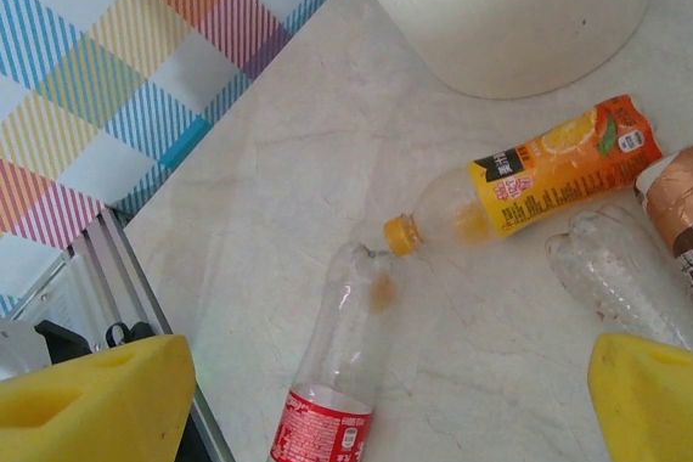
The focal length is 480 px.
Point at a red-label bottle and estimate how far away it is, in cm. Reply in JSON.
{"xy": [331, 404], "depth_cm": 33.1}
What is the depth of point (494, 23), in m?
0.339
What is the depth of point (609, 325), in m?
0.282
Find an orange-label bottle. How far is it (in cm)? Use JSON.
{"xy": [547, 173], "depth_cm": 32.6}
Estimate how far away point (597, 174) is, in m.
0.319
